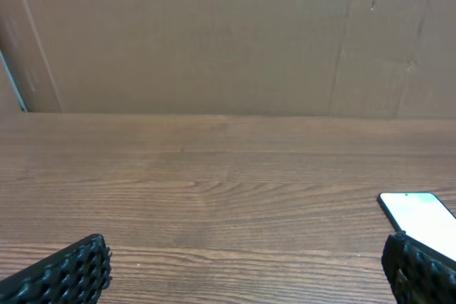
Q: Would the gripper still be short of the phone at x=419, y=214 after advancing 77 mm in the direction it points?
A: Yep.
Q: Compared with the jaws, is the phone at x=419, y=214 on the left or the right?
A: Right.
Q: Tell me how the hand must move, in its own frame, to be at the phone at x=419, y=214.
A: Right 217 mm, then down 141 mm, then forward 193 mm.
